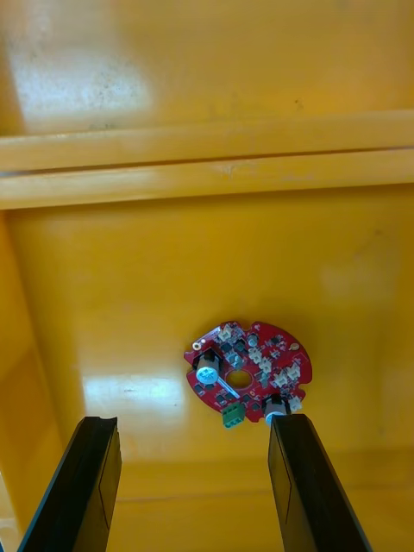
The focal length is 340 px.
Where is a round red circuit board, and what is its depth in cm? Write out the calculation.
Pixel: (247, 373)
Edges: (190, 371), (311, 371)
Apparent size = 311 − 190 = 121 px
True size ≈ 8.9 cm
Distance from the camera = focal length × true size / apparent size = 340 × 8.9 / 121 = 25.0 cm
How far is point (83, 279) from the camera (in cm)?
23.9
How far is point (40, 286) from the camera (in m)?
0.241
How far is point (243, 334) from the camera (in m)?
0.238
